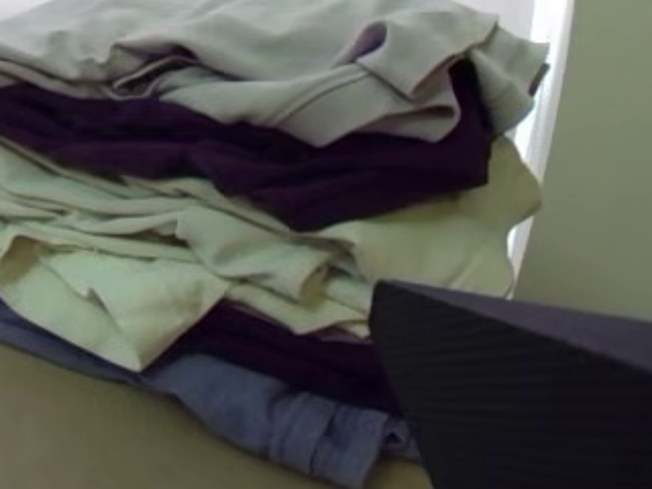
When pixel column 608, row 231 and pixel column 302, row 178 are compared by distance to the camera, the closer is pixel column 302, row 178.
Pixel column 618, row 33 has a depth from the camera of 0.672 meters.
The image puts pixel column 306, row 214 at a depth of 0.295 meters.
Pixel column 545, row 53 sits 0.355 meters from the camera.
Pixel column 451, row 404 lies at roughly 0.093 meters from the camera.
Straight-line distance, pixel column 608, row 231 to pixel column 306, row 214: 0.524 meters.
The direct distance between pixel column 302, row 178 and pixel column 545, row 53 works out to 0.160 meters.
The range from the camera to pixel column 520, row 31 is 0.707 meters.
